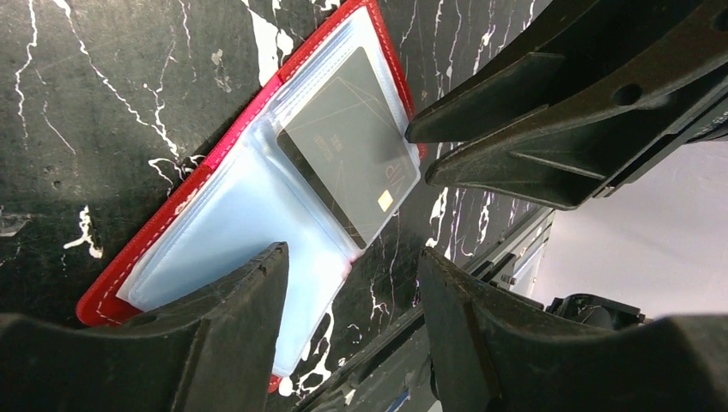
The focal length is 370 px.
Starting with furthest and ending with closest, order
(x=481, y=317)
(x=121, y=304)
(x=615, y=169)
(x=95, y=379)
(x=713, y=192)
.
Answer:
(x=713, y=192) > (x=615, y=169) > (x=121, y=304) > (x=481, y=317) > (x=95, y=379)

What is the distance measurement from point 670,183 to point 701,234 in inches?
3.14

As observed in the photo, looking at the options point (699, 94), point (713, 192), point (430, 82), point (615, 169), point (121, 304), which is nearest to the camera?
point (121, 304)

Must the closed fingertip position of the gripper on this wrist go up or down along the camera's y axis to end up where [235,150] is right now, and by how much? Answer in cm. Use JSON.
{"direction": "up", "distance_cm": 3.8}

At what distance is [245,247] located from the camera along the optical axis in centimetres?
13.8

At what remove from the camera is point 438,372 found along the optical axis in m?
0.113

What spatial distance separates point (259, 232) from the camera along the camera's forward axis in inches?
5.56

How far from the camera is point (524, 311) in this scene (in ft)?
0.270

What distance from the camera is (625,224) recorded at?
55.5 centimetres

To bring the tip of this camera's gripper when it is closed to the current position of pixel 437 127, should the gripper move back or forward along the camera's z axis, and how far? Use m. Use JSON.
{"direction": "forward", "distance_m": 0.032}

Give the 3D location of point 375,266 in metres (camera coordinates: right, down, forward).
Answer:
(0.011, 0.036, 0.233)

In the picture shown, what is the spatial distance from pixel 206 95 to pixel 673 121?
0.172 meters

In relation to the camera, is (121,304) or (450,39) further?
(450,39)

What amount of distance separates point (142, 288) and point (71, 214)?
2.8 centimetres

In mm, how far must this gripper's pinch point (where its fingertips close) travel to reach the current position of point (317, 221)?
25

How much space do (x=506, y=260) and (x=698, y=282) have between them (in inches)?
11.56

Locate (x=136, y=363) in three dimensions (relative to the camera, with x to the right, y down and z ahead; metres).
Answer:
(-0.029, 0.020, 0.049)

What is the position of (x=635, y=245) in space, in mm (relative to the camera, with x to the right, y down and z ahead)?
(419, 53, 553)

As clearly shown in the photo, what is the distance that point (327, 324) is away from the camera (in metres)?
0.210

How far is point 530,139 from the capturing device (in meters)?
0.157

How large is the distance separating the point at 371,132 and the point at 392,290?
131 mm

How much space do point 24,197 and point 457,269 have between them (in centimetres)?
11.8

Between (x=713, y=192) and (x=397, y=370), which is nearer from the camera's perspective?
(x=397, y=370)

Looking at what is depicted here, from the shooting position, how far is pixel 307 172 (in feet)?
0.491

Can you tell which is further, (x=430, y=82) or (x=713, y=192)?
(x=713, y=192)

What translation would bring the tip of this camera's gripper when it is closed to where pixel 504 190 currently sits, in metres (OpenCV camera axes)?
(0.073, -0.027, 0.029)

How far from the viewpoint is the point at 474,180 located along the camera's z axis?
17.4 centimetres
